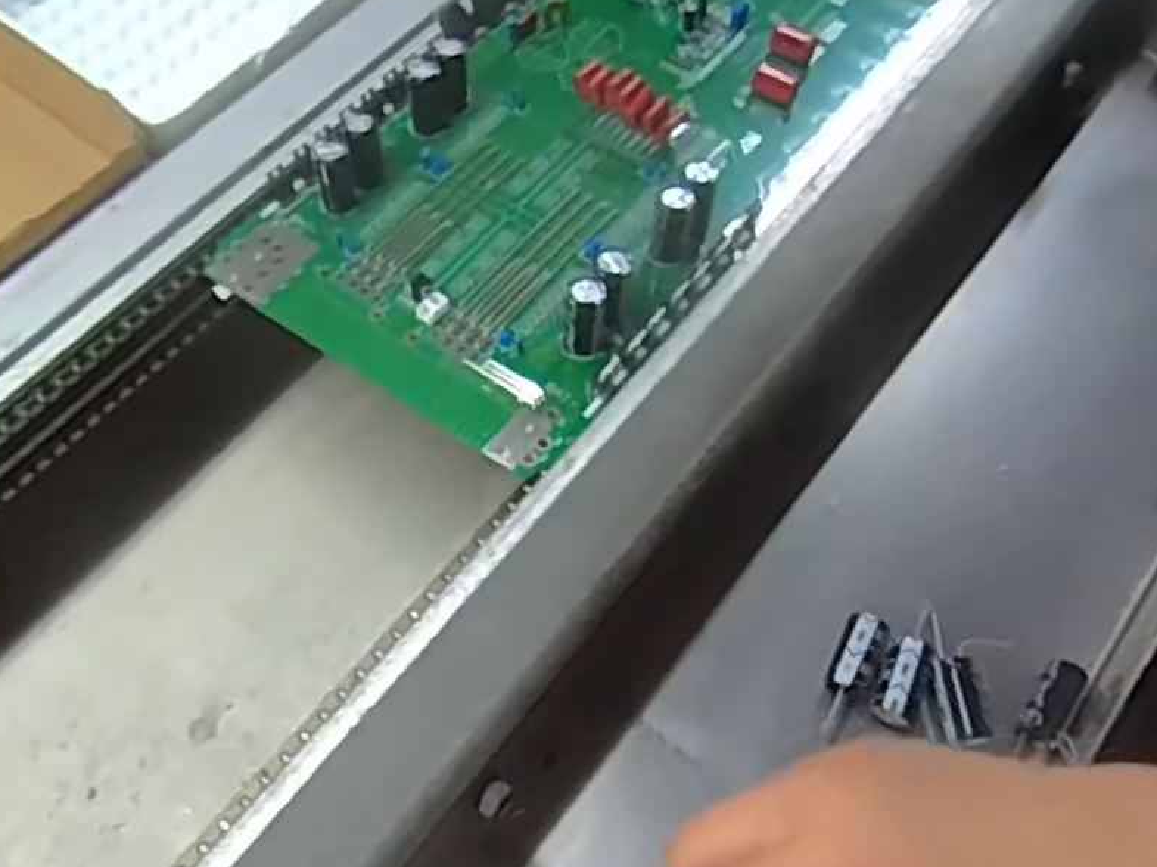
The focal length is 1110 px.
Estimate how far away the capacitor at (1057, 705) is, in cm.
40.8
